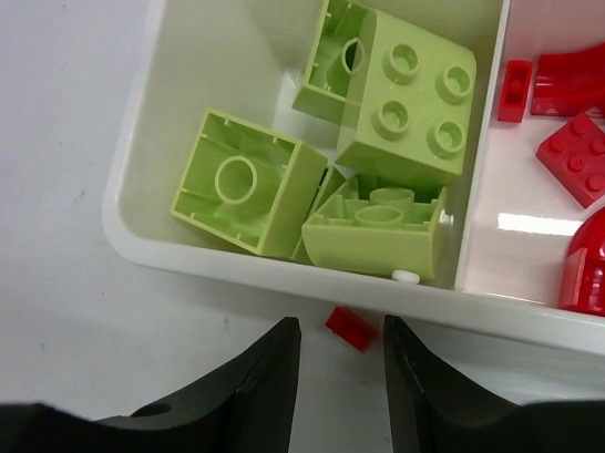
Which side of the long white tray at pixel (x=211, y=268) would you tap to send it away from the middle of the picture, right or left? Right.
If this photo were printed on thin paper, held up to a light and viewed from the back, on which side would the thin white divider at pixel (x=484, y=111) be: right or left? Left.
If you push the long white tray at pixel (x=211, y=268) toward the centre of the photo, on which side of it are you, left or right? Left.
